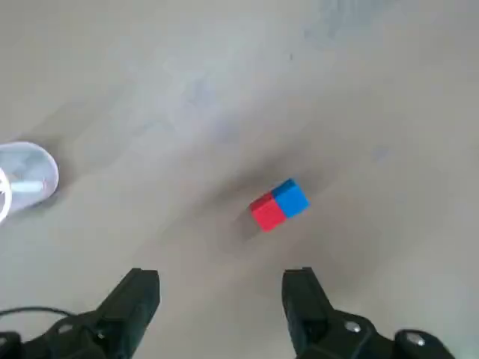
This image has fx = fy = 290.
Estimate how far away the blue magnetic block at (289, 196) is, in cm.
37.5
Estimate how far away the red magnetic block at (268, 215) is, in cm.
39.5
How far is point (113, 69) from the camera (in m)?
0.360
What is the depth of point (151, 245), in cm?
41.4
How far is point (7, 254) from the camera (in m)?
0.403
